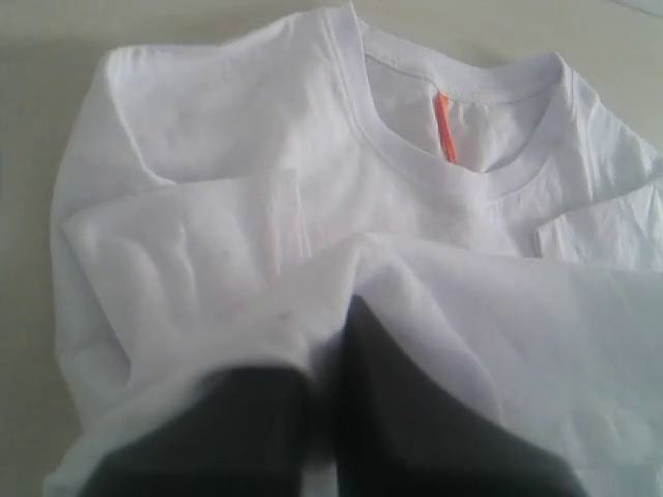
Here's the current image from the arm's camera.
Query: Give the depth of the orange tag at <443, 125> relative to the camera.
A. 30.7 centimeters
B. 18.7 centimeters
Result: A.
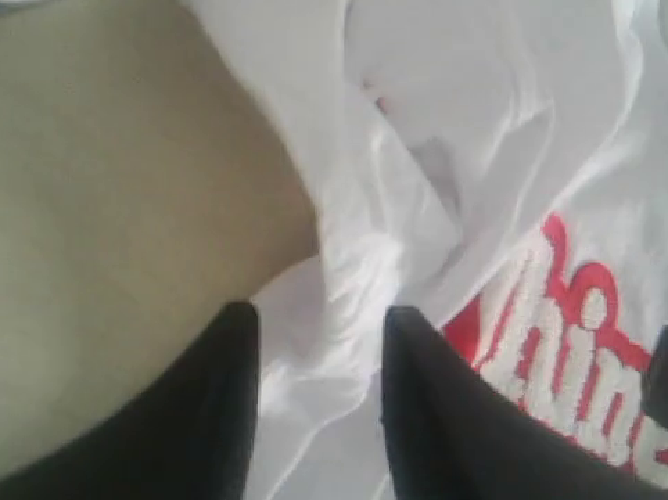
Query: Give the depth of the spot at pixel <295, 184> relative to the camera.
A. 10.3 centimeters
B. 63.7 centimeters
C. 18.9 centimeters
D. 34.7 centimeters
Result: C.
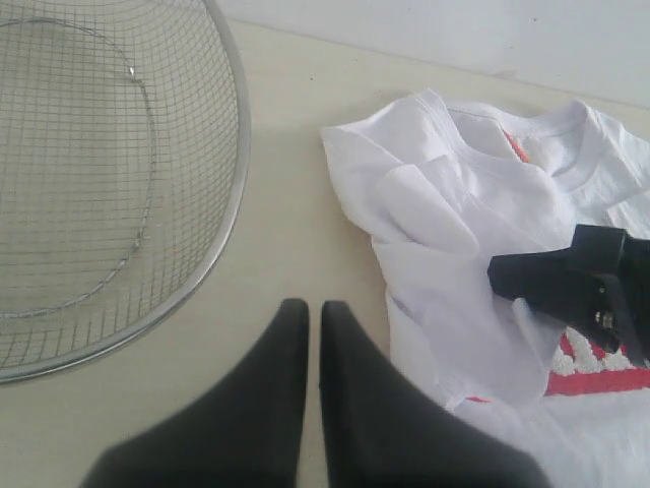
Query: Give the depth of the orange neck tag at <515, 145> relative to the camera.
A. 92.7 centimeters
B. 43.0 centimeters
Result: B.
